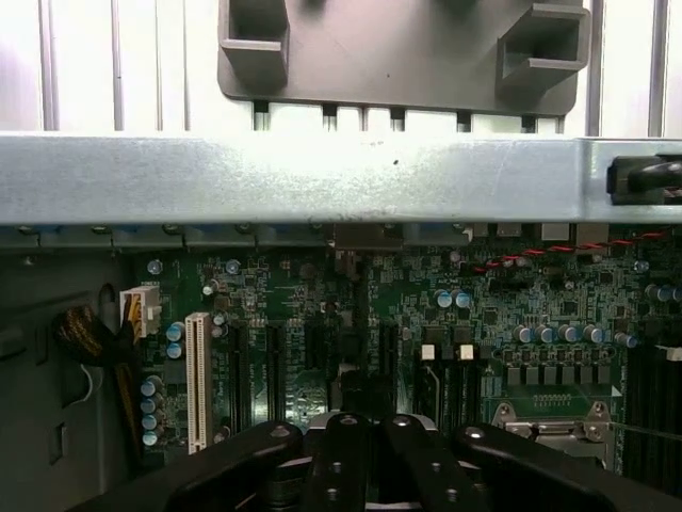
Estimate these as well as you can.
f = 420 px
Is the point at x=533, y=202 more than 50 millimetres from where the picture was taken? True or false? true
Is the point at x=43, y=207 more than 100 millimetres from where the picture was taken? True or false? false
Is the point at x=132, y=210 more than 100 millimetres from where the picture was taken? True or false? false
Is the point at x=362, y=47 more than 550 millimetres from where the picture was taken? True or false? false
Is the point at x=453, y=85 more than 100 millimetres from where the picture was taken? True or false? true
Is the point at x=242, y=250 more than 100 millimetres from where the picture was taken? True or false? true
